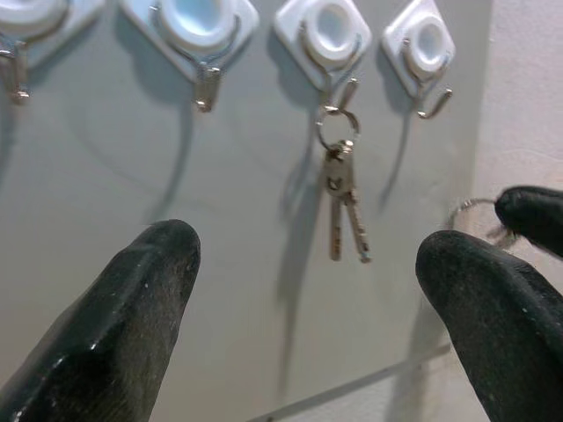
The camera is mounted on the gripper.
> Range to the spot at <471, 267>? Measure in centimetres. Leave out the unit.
8
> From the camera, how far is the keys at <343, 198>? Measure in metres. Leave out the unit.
0.17
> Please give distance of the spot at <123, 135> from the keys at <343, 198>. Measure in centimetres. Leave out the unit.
10
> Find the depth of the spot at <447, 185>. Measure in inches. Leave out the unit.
9
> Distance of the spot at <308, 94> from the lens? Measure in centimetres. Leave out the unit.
18
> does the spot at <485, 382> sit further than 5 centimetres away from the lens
yes
